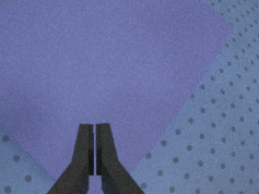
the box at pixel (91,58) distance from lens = 7.7 inches
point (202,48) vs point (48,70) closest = Point (48,70)
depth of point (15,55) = 7.0 inches
